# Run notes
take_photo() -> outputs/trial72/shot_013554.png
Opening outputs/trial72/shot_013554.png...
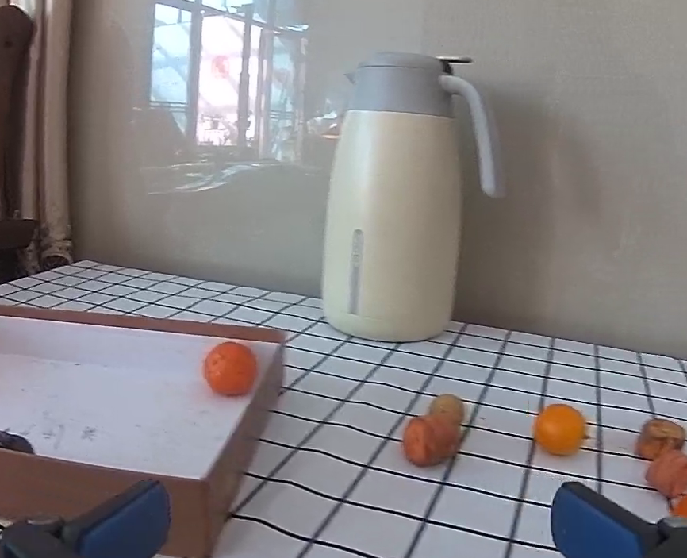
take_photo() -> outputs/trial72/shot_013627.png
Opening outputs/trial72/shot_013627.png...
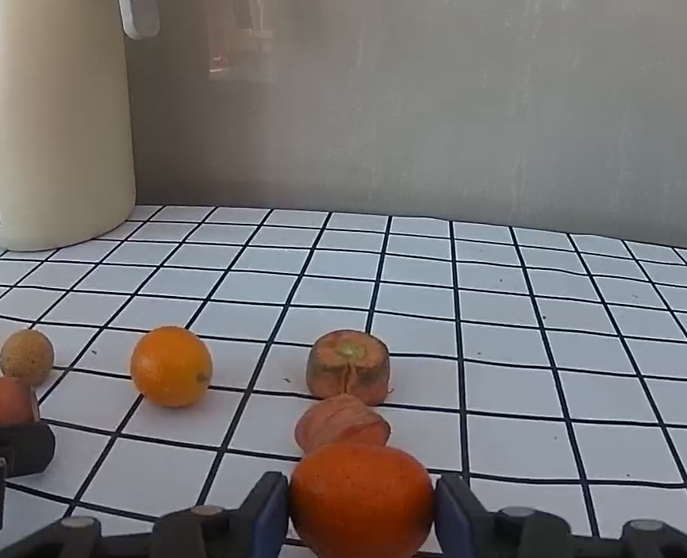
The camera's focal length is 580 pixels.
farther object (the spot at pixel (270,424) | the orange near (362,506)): The spot at pixel (270,424).
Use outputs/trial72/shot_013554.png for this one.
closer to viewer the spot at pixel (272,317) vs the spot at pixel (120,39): The spot at pixel (272,317).
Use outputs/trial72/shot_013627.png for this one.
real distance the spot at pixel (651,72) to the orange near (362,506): 434 mm.
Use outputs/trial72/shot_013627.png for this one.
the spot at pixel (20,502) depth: 186 mm.
